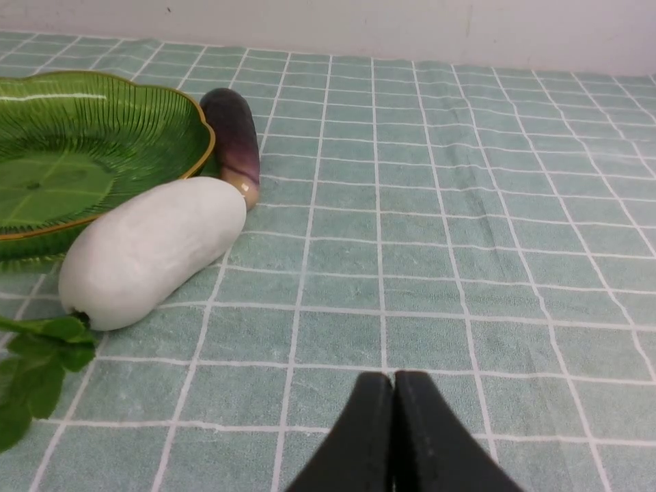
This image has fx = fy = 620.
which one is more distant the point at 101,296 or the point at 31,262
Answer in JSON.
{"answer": "point at 31,262"}
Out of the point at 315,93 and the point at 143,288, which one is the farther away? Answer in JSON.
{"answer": "point at 315,93"}
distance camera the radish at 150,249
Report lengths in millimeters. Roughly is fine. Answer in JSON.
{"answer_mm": 319}
